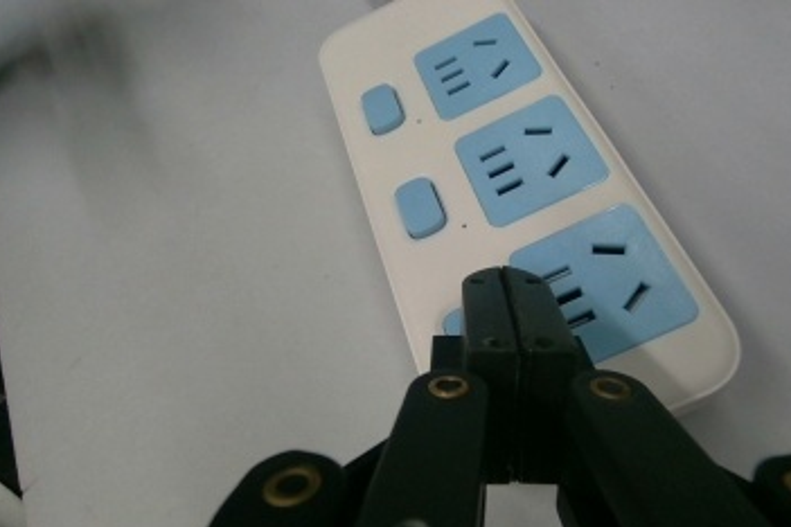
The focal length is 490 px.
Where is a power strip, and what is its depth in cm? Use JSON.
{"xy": [499, 185], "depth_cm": 13.5}
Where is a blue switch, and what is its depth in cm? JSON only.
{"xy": [415, 197], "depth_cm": 14.0}
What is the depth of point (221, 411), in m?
0.165
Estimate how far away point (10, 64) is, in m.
0.305
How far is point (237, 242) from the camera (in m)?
0.194
